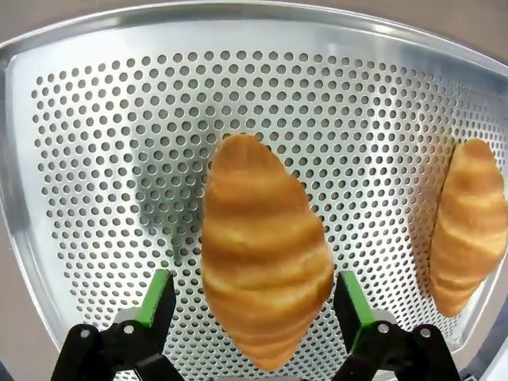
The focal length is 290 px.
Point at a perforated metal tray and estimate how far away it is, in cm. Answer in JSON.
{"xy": [104, 159], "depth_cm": 13.6}
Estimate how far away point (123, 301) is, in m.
0.163
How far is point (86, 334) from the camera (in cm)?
8.0
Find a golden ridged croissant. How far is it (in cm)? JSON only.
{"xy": [262, 271], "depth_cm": 12.1}
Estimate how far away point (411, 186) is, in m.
0.170
